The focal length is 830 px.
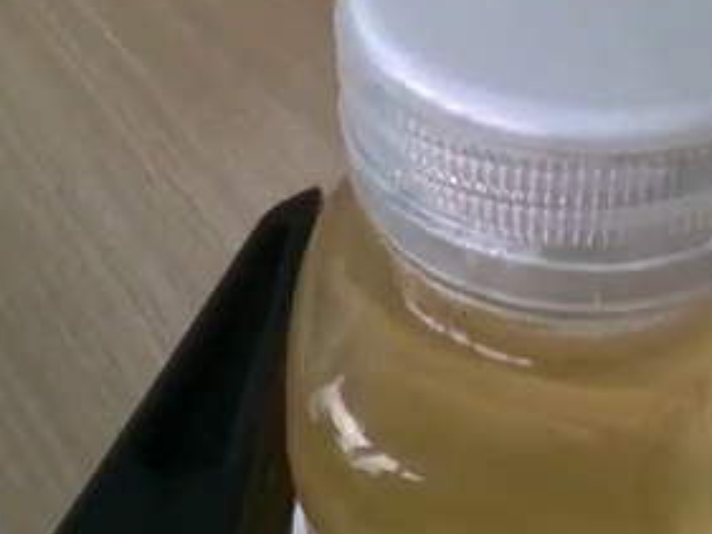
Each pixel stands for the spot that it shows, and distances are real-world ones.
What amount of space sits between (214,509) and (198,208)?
0.240 metres

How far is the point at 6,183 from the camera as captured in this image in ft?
1.112

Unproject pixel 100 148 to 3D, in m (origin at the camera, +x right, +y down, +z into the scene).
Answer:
(-0.098, -0.047, 0.340)

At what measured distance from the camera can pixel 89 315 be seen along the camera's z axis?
0.293 meters

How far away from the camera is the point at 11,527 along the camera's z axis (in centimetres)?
25.4

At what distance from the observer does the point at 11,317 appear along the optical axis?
0.300m

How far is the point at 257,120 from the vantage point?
0.330 metres

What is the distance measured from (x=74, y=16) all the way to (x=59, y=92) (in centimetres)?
5.0

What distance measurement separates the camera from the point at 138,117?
34.5cm

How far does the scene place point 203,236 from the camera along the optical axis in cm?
30.2

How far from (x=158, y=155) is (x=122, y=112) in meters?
0.033

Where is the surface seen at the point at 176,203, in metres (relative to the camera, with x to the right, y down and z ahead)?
(-0.064, -0.023, 0.314)

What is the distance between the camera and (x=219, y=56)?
357 millimetres
